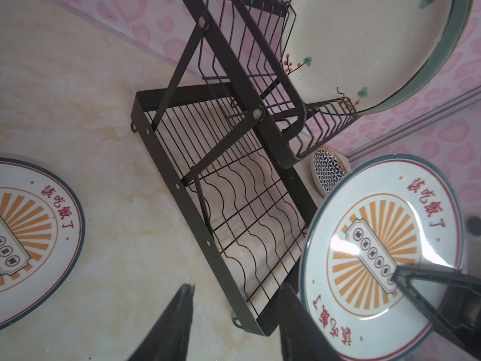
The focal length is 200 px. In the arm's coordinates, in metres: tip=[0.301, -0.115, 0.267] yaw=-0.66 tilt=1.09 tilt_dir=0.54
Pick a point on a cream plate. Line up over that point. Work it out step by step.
Cream plate: pixel (360, 45)
Going straight down, the gripper lands at: (130, 296)
Gap right in the image ≈ 0.168 m
Gap up in the image ≈ 0.277 m
Image right, in the arm's axes = (cos(yaw), sin(yaw)) = (cos(-0.66), sin(-0.66)) = (0.790, -0.613)
Image up, in the arm's axes = (-sin(yaw), cos(yaw)) = (0.613, 0.790)
Move = gap right * image right + gap up * image up = 0.168 * (0.790, -0.613) + 0.277 * (0.613, 0.790) = (0.303, 0.116) m
New position = tip + move = (0.301, -0.115) + (0.303, 0.116) = (0.604, 0.001) m
Length of the move = sqrt(0.303^2 + 0.116^2) = 0.324 m
Lined up before the move (within 0.02 m)? 0.324 >= 0.02, so no
